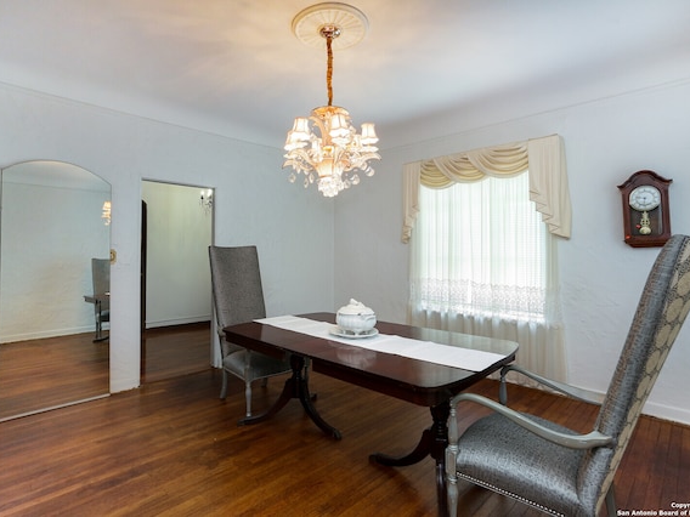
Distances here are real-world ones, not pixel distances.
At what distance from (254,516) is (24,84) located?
3.36m

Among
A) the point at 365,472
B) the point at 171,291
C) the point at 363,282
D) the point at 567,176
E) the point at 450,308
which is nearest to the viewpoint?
the point at 365,472

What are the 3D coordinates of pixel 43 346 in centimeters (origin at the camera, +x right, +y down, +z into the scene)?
(-244, 71, 288)

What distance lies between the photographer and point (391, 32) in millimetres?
2258

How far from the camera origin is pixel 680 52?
2.56 metres

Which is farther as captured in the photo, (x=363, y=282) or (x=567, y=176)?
(x=363, y=282)

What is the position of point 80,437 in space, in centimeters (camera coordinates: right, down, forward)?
(-174, 118, 235)

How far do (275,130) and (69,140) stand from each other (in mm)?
1890

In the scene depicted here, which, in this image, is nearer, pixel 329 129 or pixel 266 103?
pixel 329 129

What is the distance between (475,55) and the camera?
2565 mm

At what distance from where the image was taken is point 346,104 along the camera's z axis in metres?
3.37

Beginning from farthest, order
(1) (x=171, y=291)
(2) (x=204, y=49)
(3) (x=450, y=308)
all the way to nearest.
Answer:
(1) (x=171, y=291)
(3) (x=450, y=308)
(2) (x=204, y=49)

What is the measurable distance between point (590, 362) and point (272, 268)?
3.22m

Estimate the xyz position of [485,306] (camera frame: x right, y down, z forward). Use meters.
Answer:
(1.34, 0.46, 3.55)

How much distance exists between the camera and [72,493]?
5.87 ft

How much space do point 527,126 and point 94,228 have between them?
12.8 ft

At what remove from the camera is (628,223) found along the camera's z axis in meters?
2.80

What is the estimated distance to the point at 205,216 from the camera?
614cm

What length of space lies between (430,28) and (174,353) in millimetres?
4224

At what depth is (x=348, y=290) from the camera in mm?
4816

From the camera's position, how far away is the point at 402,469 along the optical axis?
2056 millimetres

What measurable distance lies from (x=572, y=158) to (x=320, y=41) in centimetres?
228

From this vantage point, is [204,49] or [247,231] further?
[247,231]
